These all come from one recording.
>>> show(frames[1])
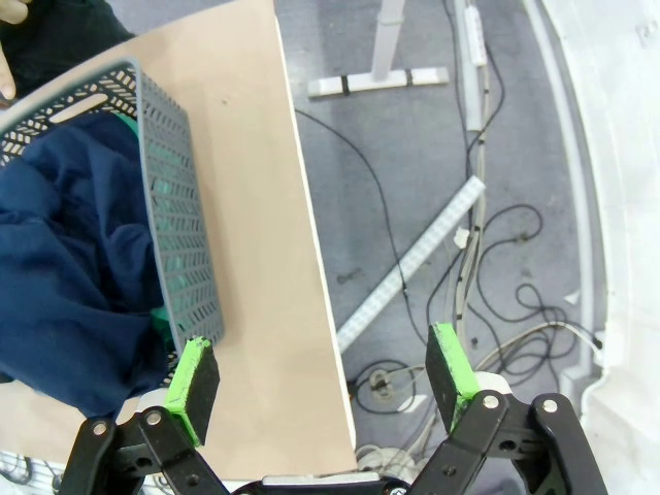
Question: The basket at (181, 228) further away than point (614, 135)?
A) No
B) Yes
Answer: A) No

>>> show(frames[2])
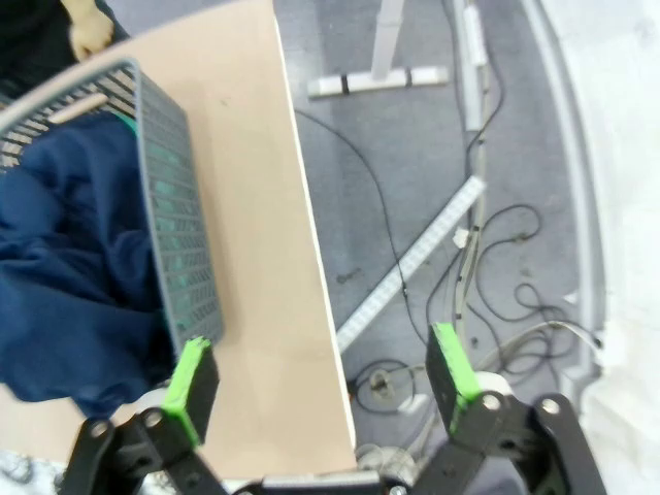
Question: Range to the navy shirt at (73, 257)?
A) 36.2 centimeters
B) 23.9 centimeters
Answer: B) 23.9 centimeters

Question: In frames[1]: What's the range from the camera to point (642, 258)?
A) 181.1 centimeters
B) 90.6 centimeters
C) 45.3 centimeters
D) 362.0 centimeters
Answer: B) 90.6 centimeters

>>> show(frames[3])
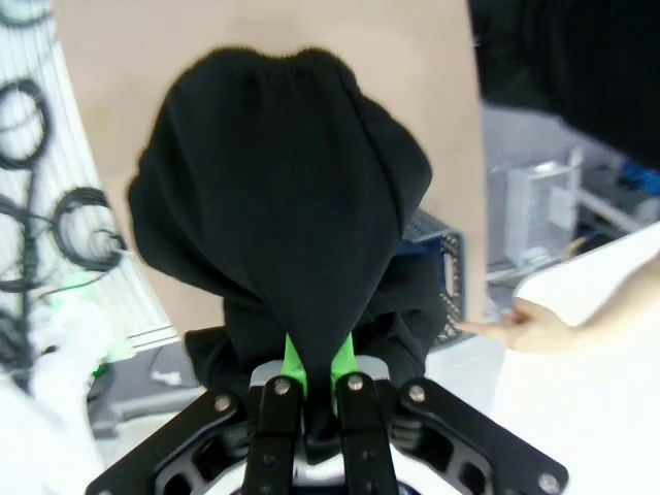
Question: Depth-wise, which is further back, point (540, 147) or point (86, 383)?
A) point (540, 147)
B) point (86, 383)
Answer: A) point (540, 147)

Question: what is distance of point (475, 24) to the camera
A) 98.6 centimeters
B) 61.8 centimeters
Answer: B) 61.8 centimeters

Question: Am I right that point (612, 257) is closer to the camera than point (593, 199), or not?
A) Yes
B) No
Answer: A) Yes

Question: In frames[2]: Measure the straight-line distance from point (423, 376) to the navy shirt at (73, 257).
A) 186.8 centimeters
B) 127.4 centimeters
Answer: B) 127.4 centimeters

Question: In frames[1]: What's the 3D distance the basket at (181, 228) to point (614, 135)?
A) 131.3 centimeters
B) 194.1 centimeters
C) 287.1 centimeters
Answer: A) 131.3 centimeters

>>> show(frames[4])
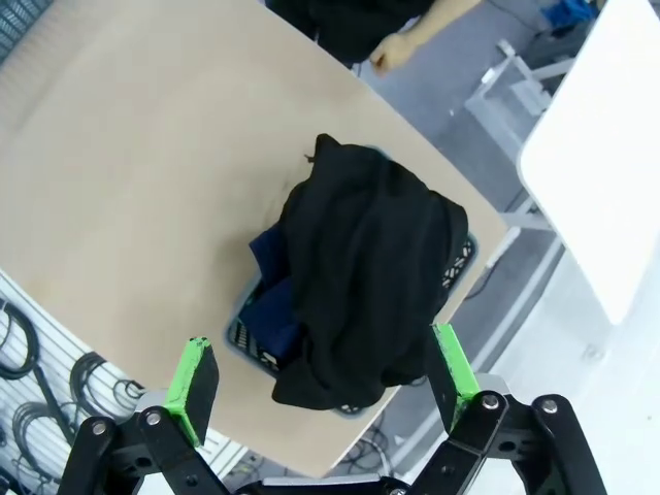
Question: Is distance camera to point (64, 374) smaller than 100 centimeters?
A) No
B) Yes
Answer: B) Yes

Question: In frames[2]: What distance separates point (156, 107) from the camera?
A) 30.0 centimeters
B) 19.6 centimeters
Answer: A) 30.0 centimeters

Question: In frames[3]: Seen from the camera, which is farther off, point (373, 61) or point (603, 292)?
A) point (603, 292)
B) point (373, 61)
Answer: A) point (603, 292)

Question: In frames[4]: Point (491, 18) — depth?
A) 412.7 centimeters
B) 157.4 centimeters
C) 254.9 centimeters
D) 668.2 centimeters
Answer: B) 157.4 centimeters

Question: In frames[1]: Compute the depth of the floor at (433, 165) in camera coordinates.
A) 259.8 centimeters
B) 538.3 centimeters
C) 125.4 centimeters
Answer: C) 125.4 centimeters

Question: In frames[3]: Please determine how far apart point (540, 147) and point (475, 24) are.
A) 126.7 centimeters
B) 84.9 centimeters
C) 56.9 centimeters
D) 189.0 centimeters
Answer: A) 126.7 centimeters

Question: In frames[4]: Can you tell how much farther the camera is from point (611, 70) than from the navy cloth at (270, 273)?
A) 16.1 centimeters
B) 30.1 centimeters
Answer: B) 30.1 centimeters

